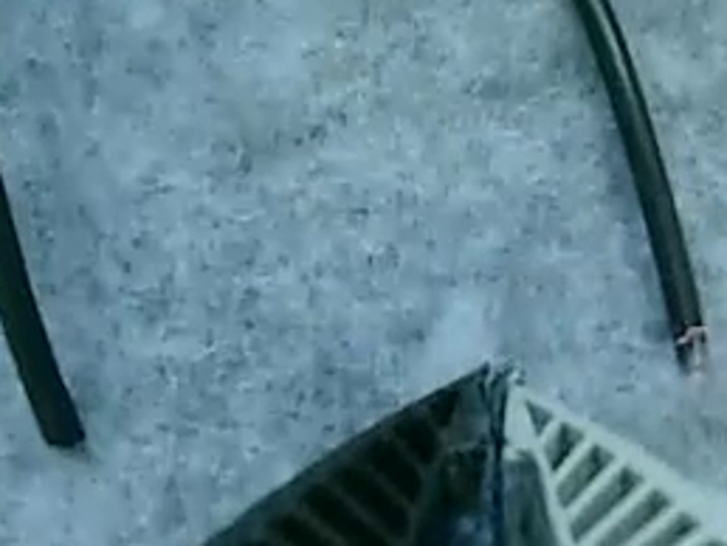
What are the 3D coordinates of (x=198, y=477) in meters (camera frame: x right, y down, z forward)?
(-0.018, 0.022, 0.142)

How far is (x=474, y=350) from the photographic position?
13.2 cm

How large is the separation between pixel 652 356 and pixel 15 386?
71 mm

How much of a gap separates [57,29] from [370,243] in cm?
4.3

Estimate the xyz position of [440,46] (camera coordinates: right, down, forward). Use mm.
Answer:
(8, -24, 133)

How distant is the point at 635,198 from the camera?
0.126 meters

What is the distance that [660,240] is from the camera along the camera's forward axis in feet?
0.404

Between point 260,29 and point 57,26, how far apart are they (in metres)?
0.024

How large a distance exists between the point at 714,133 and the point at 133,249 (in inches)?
2.53

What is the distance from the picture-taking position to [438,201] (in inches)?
5.24

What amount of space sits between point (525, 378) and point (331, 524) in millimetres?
30

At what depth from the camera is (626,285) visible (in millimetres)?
127

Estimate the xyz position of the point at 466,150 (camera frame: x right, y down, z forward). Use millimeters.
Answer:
(11, -13, 132)

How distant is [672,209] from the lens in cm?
12.4

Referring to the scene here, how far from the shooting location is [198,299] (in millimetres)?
142

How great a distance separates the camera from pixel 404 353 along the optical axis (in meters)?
0.134

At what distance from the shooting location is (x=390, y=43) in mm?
135
